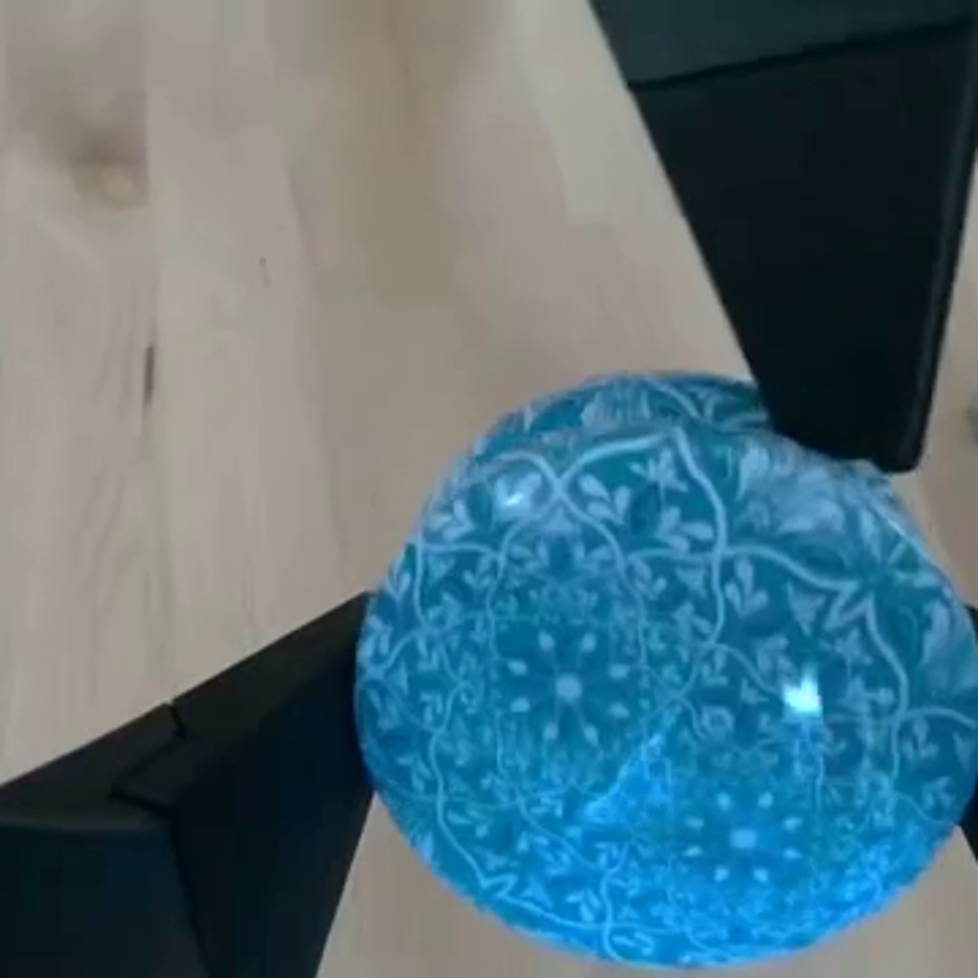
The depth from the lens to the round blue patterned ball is 8.5 cm.
